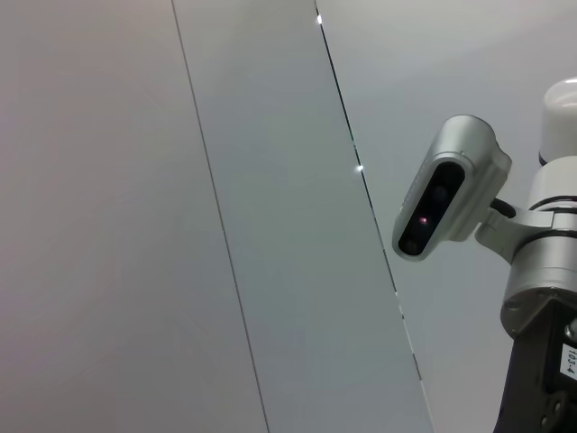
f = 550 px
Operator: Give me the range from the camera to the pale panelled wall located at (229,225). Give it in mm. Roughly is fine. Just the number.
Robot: 661
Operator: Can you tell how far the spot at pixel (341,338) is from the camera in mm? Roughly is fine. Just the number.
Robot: 768
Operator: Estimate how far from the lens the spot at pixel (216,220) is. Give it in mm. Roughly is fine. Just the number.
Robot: 648
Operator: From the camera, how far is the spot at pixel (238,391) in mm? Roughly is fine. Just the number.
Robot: 593
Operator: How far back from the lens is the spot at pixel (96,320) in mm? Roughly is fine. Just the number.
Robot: 488
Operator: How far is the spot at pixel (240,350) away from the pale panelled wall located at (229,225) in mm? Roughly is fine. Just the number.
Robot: 147
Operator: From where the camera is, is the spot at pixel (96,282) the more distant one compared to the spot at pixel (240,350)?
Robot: no
